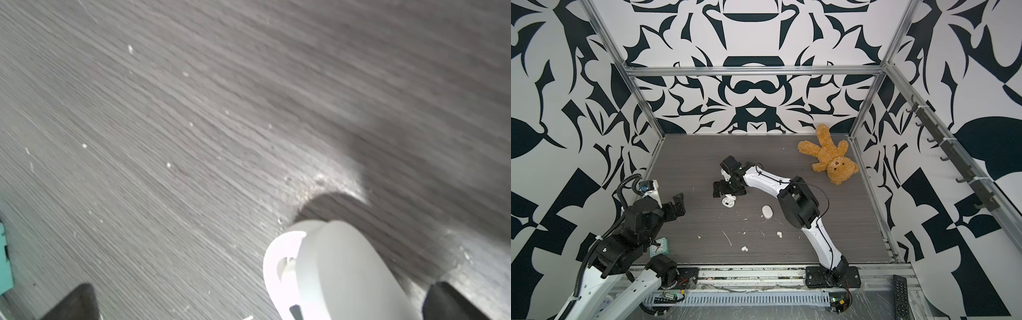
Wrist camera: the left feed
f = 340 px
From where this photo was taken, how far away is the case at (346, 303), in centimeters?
9.2cm
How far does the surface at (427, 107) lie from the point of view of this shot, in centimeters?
10.8cm
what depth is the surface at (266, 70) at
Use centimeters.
13.3cm
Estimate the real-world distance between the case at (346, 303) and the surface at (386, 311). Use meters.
0.015m
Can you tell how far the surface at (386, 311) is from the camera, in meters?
0.098m
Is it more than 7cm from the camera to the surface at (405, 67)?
yes
